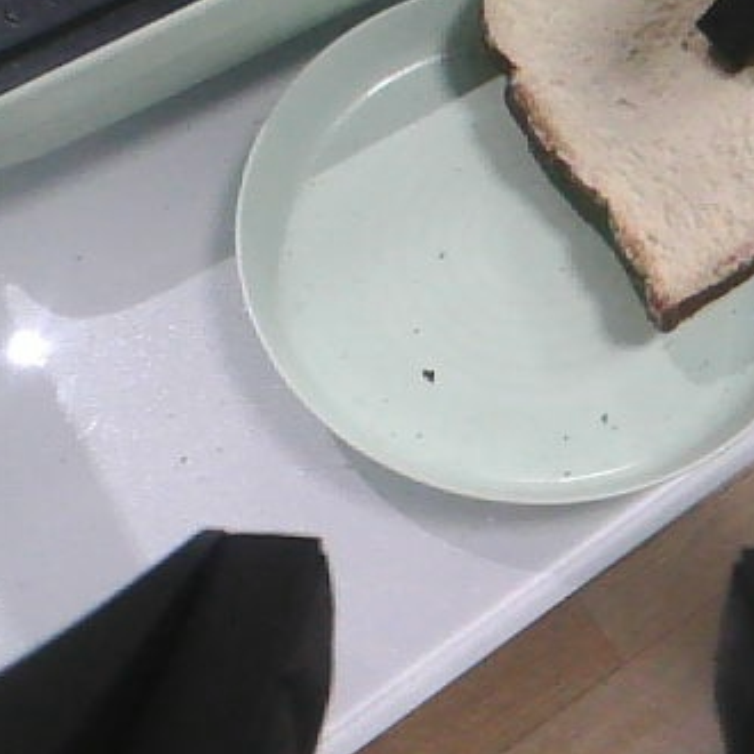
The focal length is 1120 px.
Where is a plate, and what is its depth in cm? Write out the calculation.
Location: (435, 302)
Opposite edges: (271, 114), (732, 439)
Size in pixels = sqrt((732 - 271)^2 + (439 - 114)^2) = 564 px
Physical size: about 17.6 cm
Distance = focal length * physical size / size in pixels = 1120 * 17.6 / 564 = 35.0 cm
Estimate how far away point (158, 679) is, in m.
0.090
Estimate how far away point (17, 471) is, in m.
0.331
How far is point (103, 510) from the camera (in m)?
0.327
